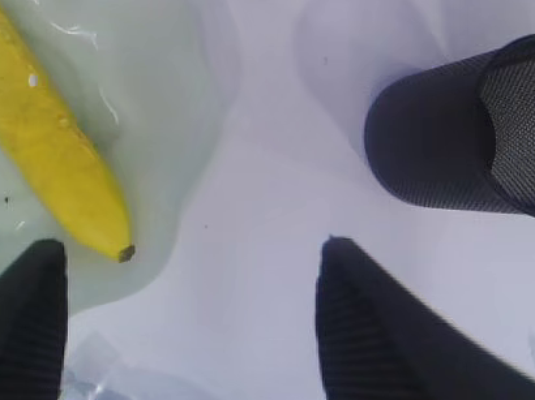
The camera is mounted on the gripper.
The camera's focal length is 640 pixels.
Does the banana lie left or right of the jaws?
Answer:
Left.
